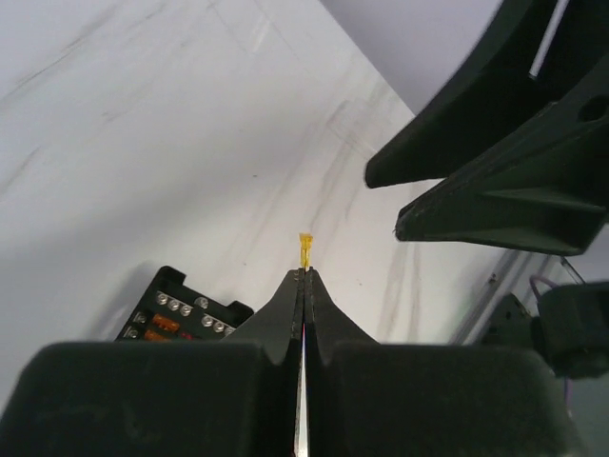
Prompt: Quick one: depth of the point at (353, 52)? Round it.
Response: around 63 cm

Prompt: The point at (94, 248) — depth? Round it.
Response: around 30 cm

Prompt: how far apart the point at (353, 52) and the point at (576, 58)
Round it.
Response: around 53 cm

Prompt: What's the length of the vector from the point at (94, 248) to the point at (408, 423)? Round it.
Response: around 32 cm

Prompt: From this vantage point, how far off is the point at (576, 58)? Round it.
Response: around 15 cm

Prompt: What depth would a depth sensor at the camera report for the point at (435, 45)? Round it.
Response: around 60 cm

